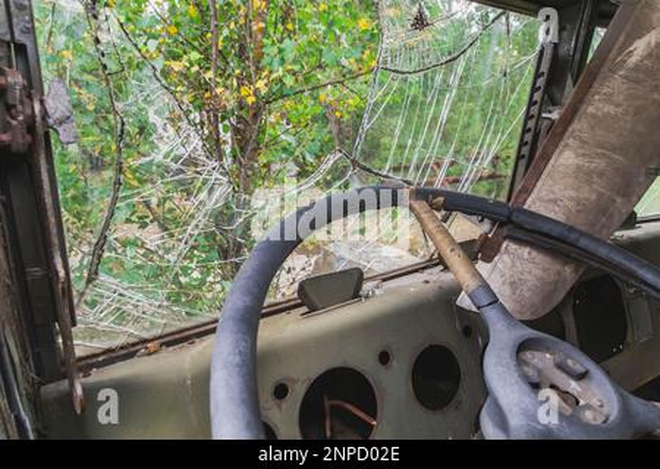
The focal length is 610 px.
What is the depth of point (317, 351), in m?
0.755
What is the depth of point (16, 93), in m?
0.578
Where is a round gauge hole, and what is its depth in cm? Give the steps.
Position in the image: (339, 406)
Edges: (299, 427), (373, 389)
Apparent size = sqrt((373 - 299)**2 + (427 - 389)**2) = 83 px
Actual size ~ 10.5 cm
Distance from the camera = focal length * actual size / apparent size = 610 * 10.5 / 83 = 77.2 cm
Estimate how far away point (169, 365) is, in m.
0.710
